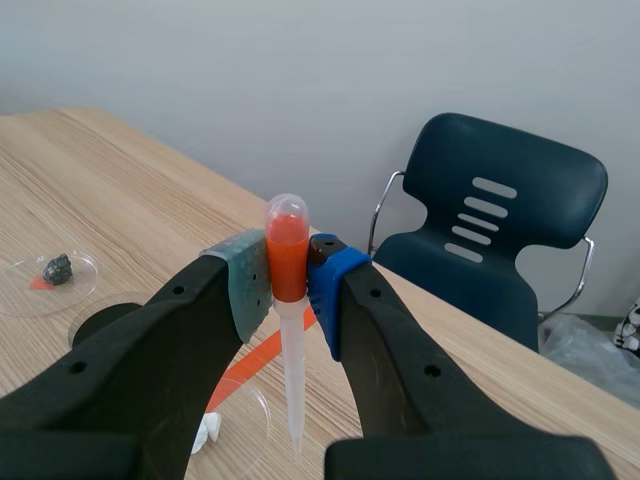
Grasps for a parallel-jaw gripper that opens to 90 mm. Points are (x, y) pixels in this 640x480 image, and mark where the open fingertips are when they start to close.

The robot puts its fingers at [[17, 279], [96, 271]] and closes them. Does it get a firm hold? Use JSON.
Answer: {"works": true}

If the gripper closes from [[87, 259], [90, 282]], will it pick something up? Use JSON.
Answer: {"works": false, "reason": "misses"}

